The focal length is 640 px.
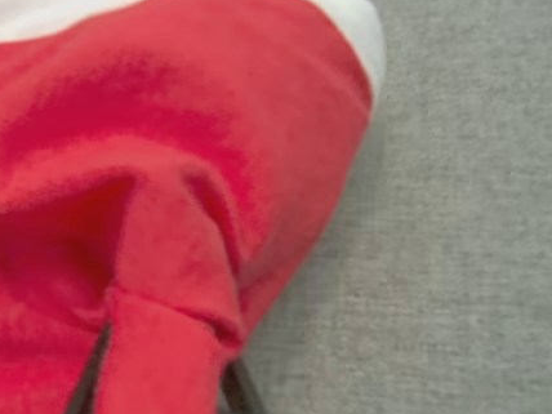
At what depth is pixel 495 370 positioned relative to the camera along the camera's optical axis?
0.377 ft

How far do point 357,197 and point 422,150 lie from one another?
1.9 centimetres

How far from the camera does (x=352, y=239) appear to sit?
0.440ft

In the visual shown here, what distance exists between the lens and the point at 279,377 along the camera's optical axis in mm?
116

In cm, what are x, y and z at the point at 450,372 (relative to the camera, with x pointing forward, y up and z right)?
(11.5, -2.9, 3.0)

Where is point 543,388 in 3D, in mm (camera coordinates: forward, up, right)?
(113, -30, 43)

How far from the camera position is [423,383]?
114 mm

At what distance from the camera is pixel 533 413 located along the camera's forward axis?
110 mm

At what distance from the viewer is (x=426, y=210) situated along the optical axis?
13.8 cm

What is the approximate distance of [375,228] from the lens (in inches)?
5.33

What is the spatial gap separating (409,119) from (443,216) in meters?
0.028

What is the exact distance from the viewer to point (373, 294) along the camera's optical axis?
0.126m

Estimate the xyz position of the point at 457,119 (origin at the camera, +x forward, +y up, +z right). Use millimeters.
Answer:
(154, 19, 38)

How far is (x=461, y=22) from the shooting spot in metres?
0.176
